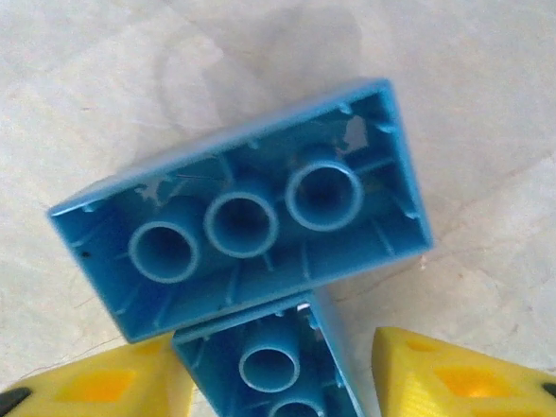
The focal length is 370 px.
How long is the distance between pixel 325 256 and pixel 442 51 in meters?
0.050

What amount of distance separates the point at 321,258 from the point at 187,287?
29mm

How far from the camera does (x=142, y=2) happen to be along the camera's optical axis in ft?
0.247

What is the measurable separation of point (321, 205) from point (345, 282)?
0.032 meters

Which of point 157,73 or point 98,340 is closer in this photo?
point 157,73

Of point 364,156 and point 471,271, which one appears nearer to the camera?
point 364,156

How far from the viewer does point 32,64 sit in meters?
0.080

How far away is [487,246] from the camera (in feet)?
0.305

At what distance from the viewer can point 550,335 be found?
102 mm

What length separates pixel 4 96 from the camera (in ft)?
0.269

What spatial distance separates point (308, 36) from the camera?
0.077m

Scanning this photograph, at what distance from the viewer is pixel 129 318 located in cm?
7.4

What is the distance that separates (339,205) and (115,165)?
53mm

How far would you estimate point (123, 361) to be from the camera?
7.2 cm

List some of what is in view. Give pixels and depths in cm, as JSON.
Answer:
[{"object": "smaller blue brick", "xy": [272, 375], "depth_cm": 7.8}, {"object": "larger blue brick", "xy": [239, 219], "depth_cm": 7.7}]

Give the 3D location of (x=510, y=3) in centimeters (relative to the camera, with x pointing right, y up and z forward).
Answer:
(4.7, 4.1, 7.4)

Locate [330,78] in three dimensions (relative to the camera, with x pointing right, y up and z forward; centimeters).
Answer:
(1.1, 2.8, 8.0)
